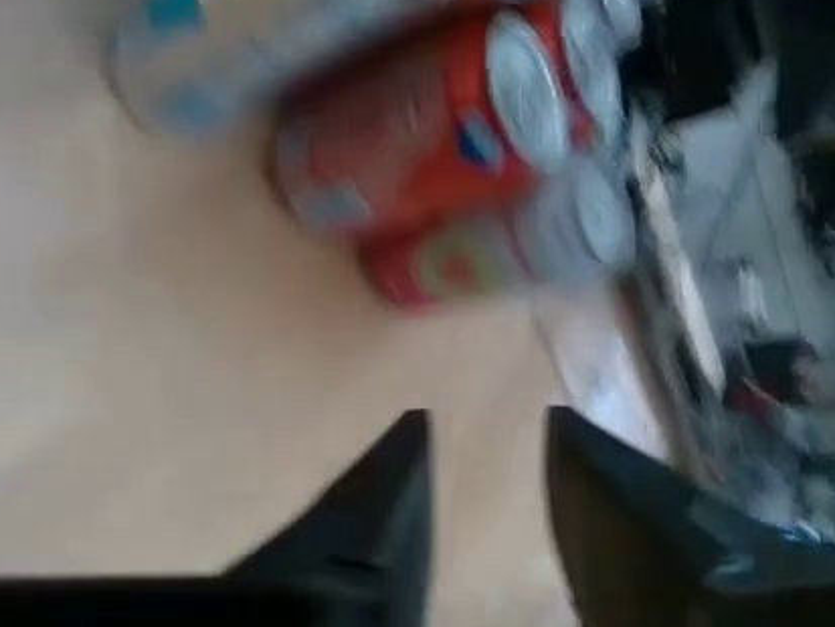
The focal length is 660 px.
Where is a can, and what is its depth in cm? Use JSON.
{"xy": [427, 142], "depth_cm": 23.9}
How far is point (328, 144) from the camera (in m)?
0.269
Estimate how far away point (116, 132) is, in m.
0.246
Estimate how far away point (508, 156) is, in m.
0.234
